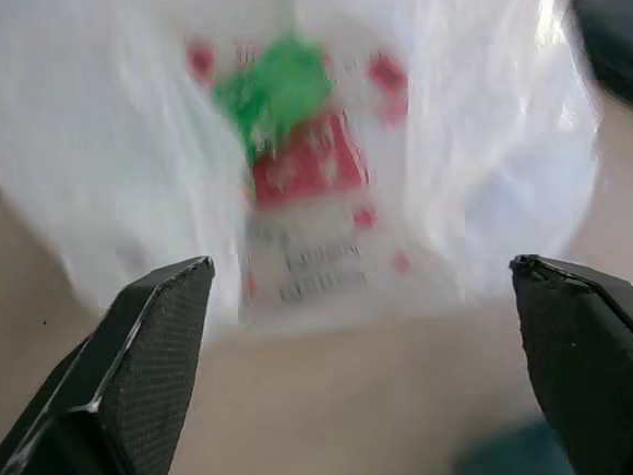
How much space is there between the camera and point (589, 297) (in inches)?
2.87

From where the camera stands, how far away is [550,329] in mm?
84

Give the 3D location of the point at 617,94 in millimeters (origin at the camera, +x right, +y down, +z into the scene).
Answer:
(234, -111, 332)

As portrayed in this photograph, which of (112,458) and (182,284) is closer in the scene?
(112,458)

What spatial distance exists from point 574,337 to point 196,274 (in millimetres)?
74

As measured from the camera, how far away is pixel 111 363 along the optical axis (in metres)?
0.061

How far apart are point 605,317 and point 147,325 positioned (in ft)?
0.240

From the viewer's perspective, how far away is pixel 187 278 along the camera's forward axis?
0.287 ft

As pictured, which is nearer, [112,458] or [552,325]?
[112,458]

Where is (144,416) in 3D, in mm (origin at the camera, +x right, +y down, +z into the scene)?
(-26, 27, 66)

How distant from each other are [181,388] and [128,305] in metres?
0.021

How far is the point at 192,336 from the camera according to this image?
0.297ft

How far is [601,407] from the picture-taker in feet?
0.220

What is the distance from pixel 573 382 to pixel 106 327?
79mm

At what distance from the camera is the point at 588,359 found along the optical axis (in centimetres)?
7.1

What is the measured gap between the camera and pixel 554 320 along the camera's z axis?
0.270ft

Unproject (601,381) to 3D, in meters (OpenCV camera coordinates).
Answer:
(0.045, 0.023, 0.067)

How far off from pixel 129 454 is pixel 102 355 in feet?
0.048

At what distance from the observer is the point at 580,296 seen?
0.244 feet
